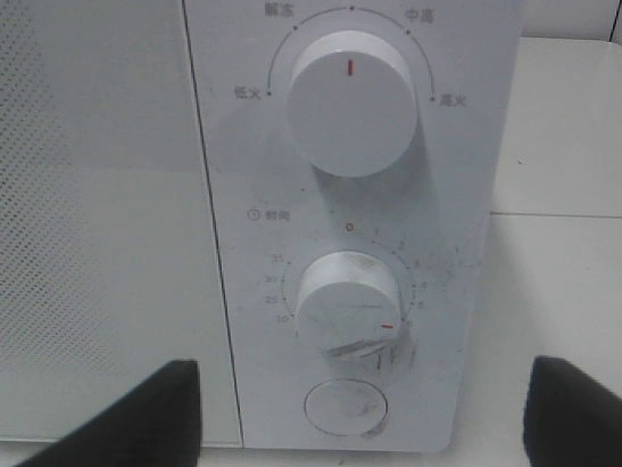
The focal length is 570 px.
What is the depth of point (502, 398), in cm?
31.5
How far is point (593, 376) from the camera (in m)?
0.333
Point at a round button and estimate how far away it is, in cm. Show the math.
Pixel: (347, 408)
Opposite edges: (305, 407), (387, 407)
Size in pixels = 387 - 305 = 82 px
Actual size ≈ 3.5 cm
Depth = focal length * actual size / size in pixels = 570 * 3.5 / 82 = 24.3 cm
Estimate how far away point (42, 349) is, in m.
0.228
